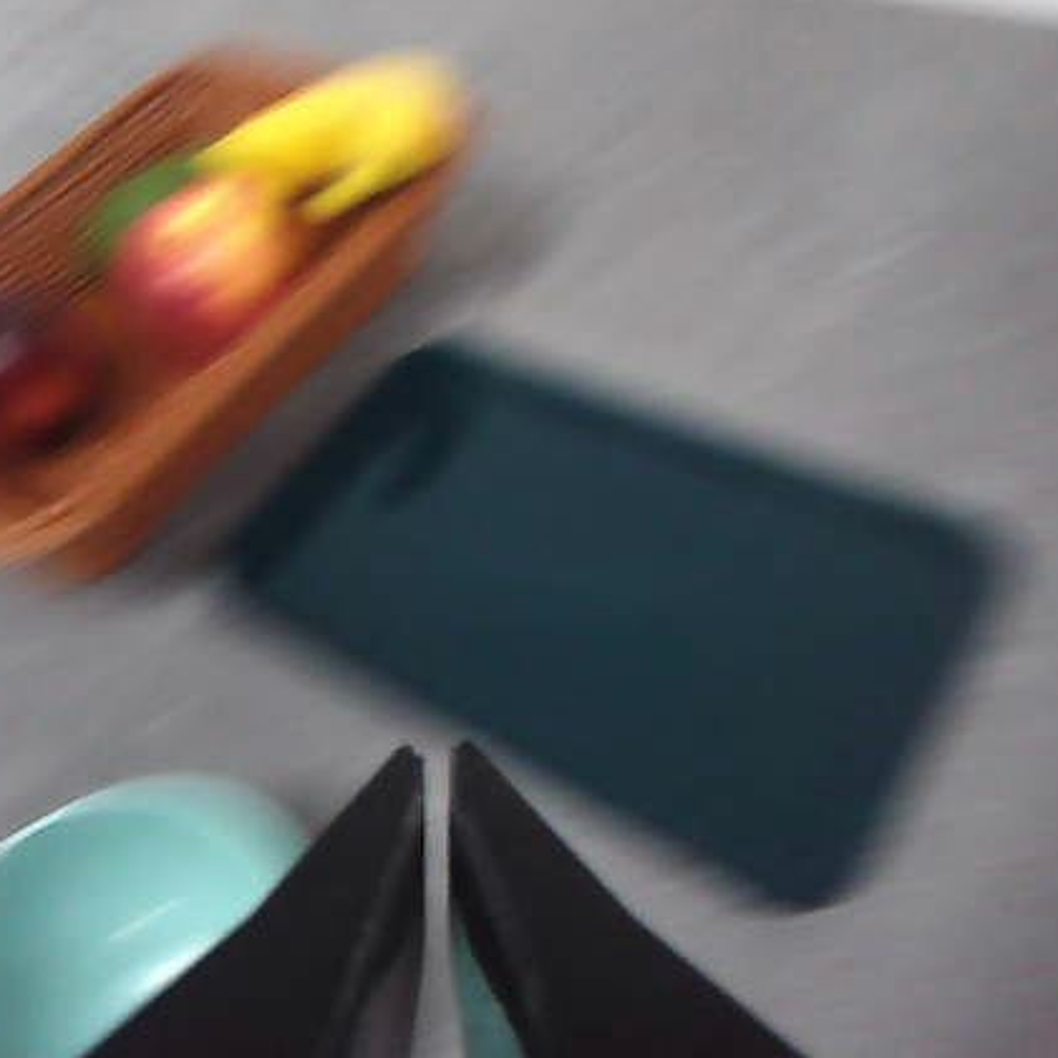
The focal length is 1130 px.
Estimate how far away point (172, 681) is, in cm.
43.1
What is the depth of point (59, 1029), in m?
0.344
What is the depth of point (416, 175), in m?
0.489
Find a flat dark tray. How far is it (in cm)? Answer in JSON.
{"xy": [638, 603], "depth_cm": 41.7}
